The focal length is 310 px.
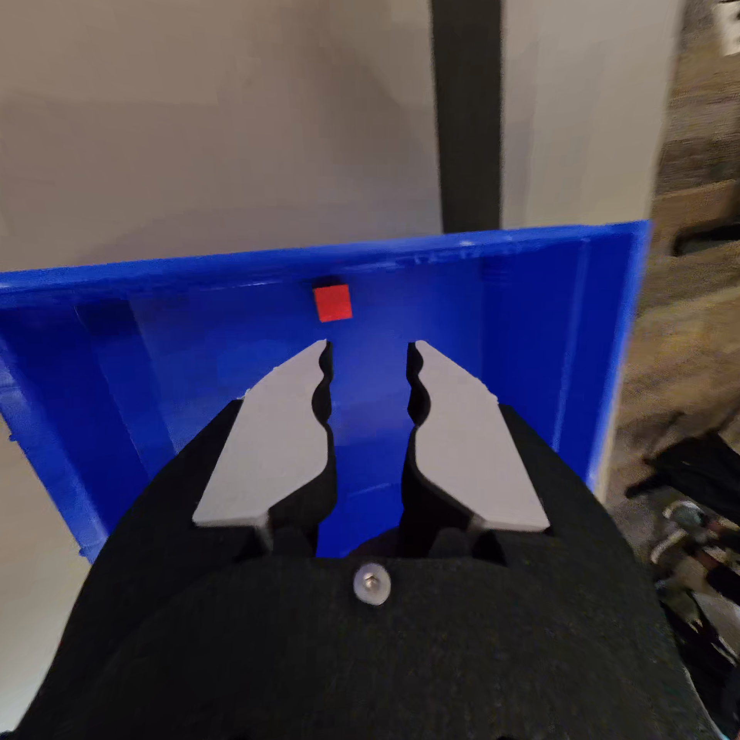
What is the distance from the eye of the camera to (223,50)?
157 mm

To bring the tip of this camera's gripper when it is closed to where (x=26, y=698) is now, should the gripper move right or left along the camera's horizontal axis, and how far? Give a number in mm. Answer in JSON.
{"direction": "left", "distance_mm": 272}

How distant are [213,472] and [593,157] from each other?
0.315m

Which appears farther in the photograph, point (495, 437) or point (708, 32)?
point (708, 32)

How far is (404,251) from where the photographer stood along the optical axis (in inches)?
4.49

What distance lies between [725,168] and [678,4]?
5.104 feet

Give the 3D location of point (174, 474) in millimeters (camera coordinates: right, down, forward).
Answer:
(-44, 24, 70)

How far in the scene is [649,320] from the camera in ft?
4.343

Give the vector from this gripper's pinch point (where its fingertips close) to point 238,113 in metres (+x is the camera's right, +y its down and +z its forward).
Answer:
(-0.071, -0.127, 0.024)

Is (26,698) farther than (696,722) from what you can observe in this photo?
Yes

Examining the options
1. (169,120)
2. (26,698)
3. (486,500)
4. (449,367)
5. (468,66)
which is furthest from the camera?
(26,698)

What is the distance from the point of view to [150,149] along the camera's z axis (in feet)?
0.531

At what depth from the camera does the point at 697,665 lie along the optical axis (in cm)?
185.7

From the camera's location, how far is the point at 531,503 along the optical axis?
6.6 cm

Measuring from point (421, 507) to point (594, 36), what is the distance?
0.313 meters

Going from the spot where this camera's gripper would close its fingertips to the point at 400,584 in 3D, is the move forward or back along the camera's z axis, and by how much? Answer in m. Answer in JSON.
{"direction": "back", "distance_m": 0.094}

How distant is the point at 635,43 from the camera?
0.694 feet

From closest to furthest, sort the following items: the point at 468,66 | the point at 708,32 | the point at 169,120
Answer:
the point at 169,120, the point at 468,66, the point at 708,32

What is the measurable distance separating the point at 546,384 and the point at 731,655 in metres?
3.266

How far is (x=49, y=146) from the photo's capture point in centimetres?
15.1

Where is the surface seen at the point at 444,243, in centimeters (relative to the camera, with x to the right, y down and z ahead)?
(2.8, -4.7, 11.6)

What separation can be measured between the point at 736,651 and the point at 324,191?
3.326 metres

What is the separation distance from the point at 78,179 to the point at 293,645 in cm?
22.5

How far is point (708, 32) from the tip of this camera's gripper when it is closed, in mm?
1700

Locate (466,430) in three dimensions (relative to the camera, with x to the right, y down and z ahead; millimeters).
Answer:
(26, 16, 83)

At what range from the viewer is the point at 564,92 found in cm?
20.9

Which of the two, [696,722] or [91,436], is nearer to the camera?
[696,722]
